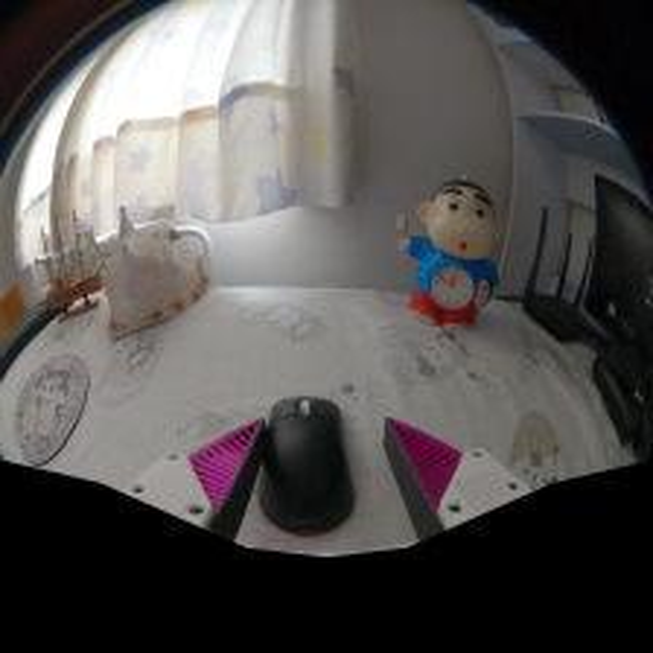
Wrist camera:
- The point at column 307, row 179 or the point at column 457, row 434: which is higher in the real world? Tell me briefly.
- The point at column 307, row 179 is higher.
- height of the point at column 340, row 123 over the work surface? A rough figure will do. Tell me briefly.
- Its height is 32 cm.
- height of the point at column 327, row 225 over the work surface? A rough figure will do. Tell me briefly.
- Its height is 7 cm.
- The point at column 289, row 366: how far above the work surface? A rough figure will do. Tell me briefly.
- Its height is 0 cm.
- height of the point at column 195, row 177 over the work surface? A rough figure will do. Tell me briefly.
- Its height is 22 cm.
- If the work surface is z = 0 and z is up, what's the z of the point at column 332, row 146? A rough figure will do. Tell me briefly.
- Its height is 27 cm.
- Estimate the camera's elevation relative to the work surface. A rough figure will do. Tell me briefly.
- The camera is at 19 cm.
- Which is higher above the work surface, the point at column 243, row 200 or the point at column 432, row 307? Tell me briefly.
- It's the point at column 243, row 200.
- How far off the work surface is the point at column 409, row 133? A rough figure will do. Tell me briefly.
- It's 34 cm up.
